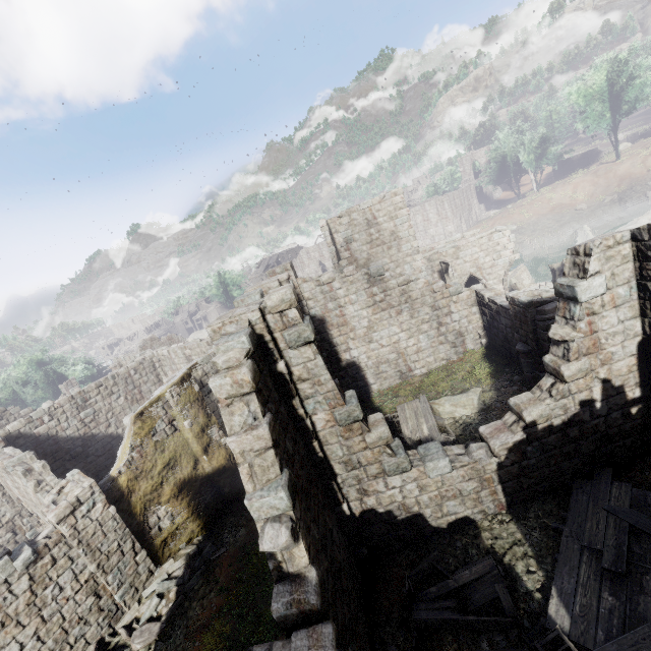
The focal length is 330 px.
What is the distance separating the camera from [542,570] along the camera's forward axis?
7.59m

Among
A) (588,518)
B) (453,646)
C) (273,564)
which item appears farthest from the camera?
(588,518)

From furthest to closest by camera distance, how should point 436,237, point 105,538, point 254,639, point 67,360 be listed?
point 67,360 → point 436,237 → point 105,538 → point 254,639

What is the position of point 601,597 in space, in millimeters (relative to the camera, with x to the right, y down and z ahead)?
(5574, 5492, 6570)

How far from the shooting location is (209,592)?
11031 mm

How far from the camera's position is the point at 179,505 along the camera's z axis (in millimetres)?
13109

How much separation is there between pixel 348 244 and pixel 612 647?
1932 cm

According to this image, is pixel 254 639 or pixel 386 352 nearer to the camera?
pixel 254 639

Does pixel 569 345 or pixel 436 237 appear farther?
pixel 436 237

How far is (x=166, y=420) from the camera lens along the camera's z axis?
13234 millimetres

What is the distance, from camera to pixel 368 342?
1755 cm

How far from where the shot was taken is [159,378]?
2303 cm

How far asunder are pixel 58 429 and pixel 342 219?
2039cm

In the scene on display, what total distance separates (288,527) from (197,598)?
8.89 metres

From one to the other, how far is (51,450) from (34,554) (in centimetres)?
1033

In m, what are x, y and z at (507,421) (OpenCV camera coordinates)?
(5.06, 2.68, 9.06)

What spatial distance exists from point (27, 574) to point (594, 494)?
15793mm

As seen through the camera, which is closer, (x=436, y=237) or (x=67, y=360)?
(x=436, y=237)

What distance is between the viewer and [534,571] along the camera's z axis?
25.1ft

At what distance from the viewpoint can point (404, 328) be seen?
17391mm

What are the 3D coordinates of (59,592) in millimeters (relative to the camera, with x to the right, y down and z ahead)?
(-8063, 8094, 9867)

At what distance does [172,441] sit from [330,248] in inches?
677

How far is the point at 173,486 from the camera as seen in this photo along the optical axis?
512 inches
